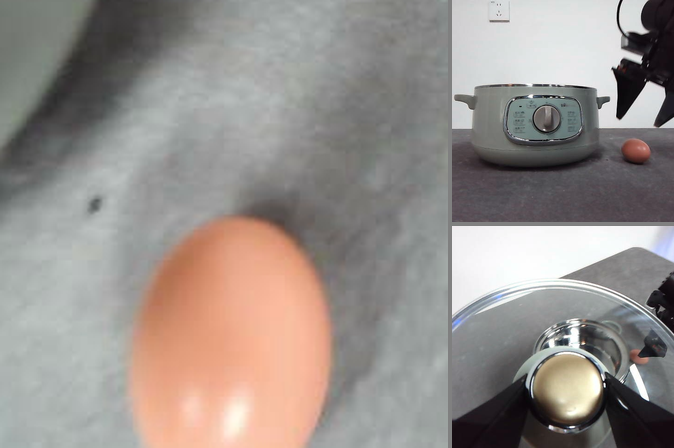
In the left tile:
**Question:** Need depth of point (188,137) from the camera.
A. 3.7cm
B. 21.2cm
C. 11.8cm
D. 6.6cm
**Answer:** B. 21.2cm

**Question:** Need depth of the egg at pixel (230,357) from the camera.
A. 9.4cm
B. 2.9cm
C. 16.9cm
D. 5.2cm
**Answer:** C. 16.9cm

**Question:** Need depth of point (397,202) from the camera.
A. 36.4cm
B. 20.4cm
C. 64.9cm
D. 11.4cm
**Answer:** B. 20.4cm

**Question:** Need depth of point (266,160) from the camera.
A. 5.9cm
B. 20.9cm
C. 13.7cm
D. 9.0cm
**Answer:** B. 20.9cm

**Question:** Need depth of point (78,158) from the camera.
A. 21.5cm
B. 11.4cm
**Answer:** A. 21.5cm

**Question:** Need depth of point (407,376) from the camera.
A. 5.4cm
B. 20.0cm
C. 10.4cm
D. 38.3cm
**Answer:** B. 20.0cm

